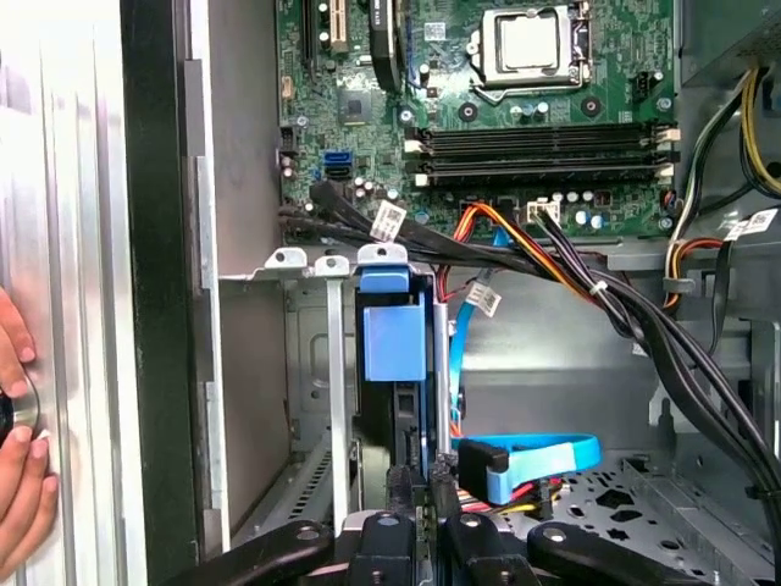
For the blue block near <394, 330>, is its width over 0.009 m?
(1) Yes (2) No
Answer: 1
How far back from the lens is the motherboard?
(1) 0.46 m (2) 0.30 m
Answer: 2
